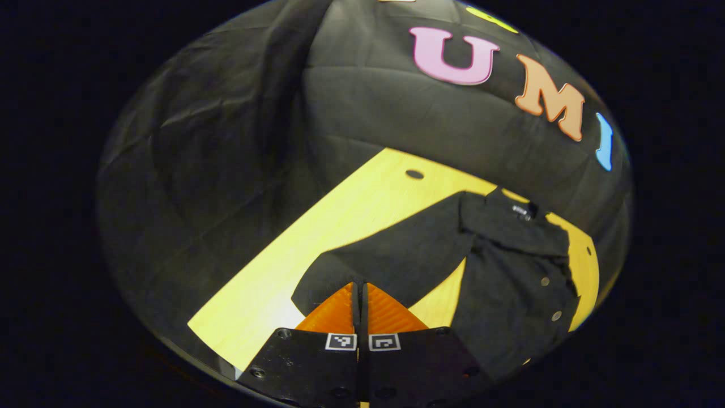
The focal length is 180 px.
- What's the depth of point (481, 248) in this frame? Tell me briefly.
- The estimated depth of point (481, 248) from the camera is 23.7 cm.
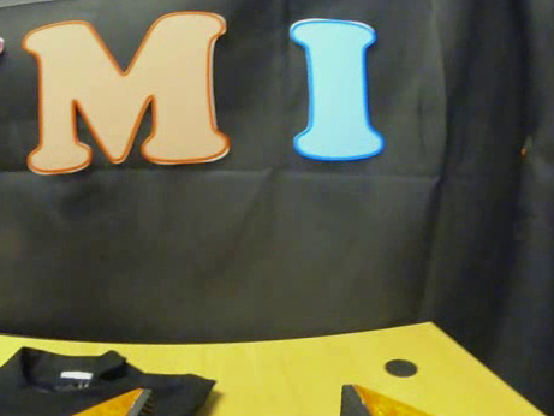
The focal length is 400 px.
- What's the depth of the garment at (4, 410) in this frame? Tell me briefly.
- The estimated depth of the garment at (4, 410) from the camera is 32.6 cm.
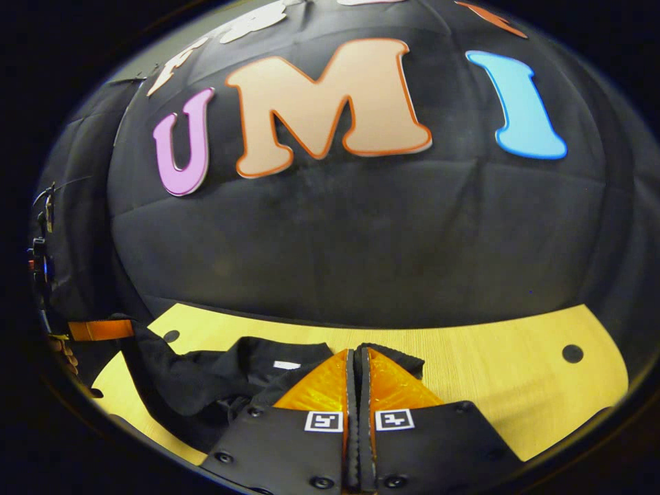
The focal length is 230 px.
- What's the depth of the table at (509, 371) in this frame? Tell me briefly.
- The estimated depth of the table at (509, 371) from the camera is 20.8 cm.
